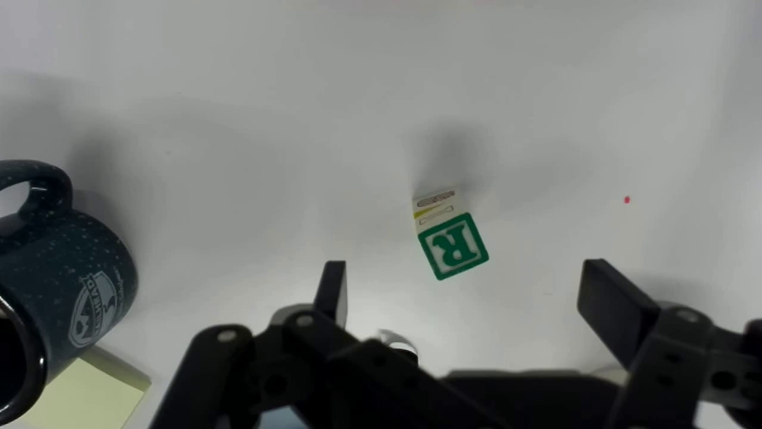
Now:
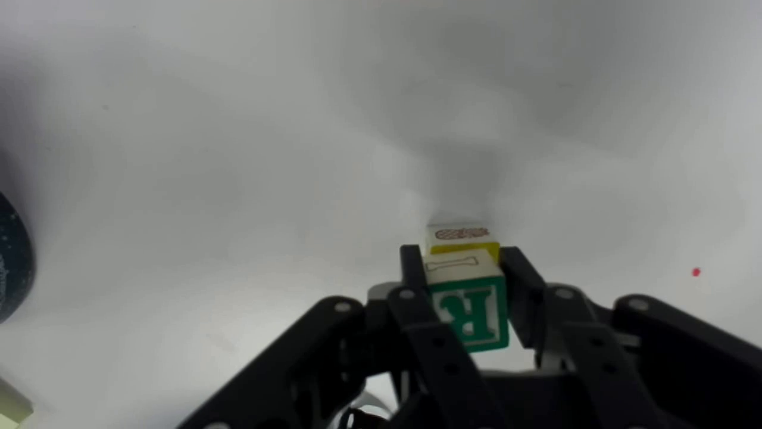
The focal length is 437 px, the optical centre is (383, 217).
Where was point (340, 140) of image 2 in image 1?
[339, 146]
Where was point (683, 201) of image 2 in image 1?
[605, 145]
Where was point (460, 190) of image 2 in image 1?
[434, 167]
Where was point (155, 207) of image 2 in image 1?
[215, 217]
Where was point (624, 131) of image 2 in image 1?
[548, 101]
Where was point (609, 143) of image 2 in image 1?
[539, 112]
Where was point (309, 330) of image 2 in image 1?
on the gripper
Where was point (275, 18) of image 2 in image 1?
[277, 67]
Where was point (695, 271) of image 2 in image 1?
[626, 199]
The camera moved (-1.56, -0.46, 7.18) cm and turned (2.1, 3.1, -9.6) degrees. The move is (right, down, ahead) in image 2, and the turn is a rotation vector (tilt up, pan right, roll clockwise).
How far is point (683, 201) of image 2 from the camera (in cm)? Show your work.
Same point in image 1: (605, 145)
Lens distortion: small
Without the rotation = (605, 145) rotated by (-2.1, -3.1, 9.6) degrees = (583, 198)
Disparity in x = 583 - 683 = -100 px
Pixels from centre = 583 - 383 = 200 px
Depth = (focal length * move right - pixels from centre * move ahead) / disparity = (437 * (-1.56) - 200 * 7.18) / (-100) = (-681.72 - 1436) / (-100) = -2117.72 / (-100) = 21.2 cm
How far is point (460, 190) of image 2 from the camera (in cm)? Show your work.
Same point in image 1: (434, 167)
Lens distortion: small
Without the rotation = (434, 167) rotated by (-2.1, -3.1, 9.6) degrees = (416, 190)
Disparity in x = 416 - 460 = -44 px
Pixels from centre = 416 - 383 = 33 px
Depth = (focal length * move right - pixels from centre * move ahead) / disparity = (437 * (-1.56) - 33 * 7.18) / (-44) = (-681.72 - 236.94) / (-44) = -918.66 / (-44) = 20.9 cm
